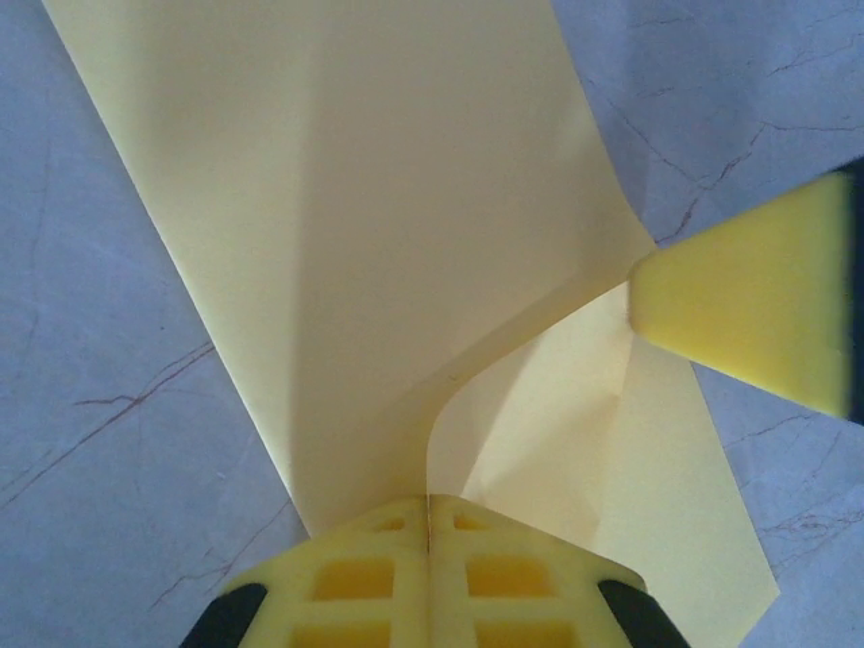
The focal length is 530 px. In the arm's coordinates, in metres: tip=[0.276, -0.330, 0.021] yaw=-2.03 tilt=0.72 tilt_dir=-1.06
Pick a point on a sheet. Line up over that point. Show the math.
Sheet: pixel (405, 204)
Where the gripper would land: (421, 522)
Gap right in the picture ~ -0.003 m
Gap up in the picture ~ 0.059 m
Picture right, in the arm's axes = (cos(yaw), sin(yaw)) = (cos(-2.03), sin(-2.03)) = (-0.443, -0.896)
Picture up, in the arm's axes = (-sin(yaw), cos(yaw)) = (0.896, -0.443)
Move = gap right * picture right + gap up * picture up = -0.003 * (-0.443, -0.896) + 0.059 * (0.896, -0.443) = (0.054, -0.023) m
Goal = tip + move = (0.276, -0.330) + (0.054, -0.023) = (0.330, -0.353) m
Length of the move = sqrt(0.054**2 + (-0.023)**2) = 0.059 m
Lined up to begin with (within 0.02 m)? 0.059 >= 0.02, so no
